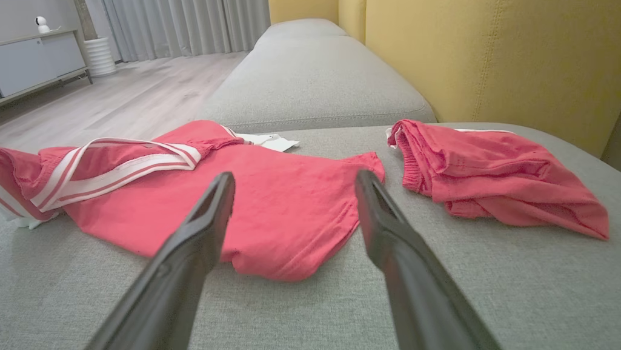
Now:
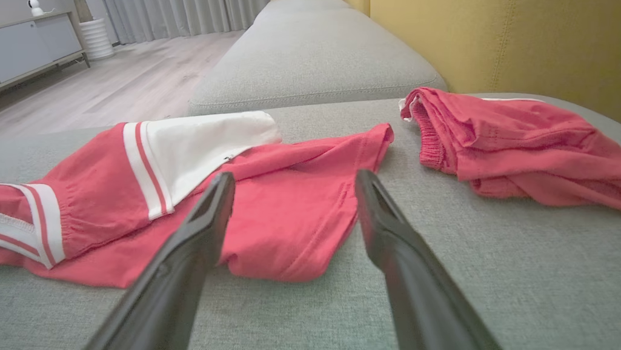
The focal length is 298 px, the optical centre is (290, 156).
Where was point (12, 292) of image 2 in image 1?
[41, 294]
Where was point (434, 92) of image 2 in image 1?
[415, 124]
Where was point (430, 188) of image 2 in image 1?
[410, 208]
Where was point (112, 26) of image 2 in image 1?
[116, 44]
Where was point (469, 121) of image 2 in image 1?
[442, 152]
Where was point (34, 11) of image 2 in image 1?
[41, 28]
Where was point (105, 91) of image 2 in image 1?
[107, 107]
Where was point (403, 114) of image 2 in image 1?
[389, 141]
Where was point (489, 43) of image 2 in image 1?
[471, 77]
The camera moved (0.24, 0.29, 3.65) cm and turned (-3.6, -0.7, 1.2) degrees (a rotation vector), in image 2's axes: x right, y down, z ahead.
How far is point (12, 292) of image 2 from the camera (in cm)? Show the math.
Match in image 1: (41, 294)
Lens distortion: too large to triangulate
Estimated depth ≈ 19.7 cm
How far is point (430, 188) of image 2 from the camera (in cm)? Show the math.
Match in image 1: (410, 208)
Lens distortion: small
Corrected for the turn = (410, 208) rotated by (3.6, 0.7, -1.2) degrees = (414, 187)
Shift in x = 414 − 430 = -16 px
Pixels from centre = 414 − 290 = 124 px
Depth = (focal length × move right − pixels from centre × move ahead) ÷ shift = (298 × 0.24 − 124 × 3.65) ÷ (-16) = (71.52 − 452.6) ÷ (-16) = -381.08 ÷ (-16) = 23.8 cm
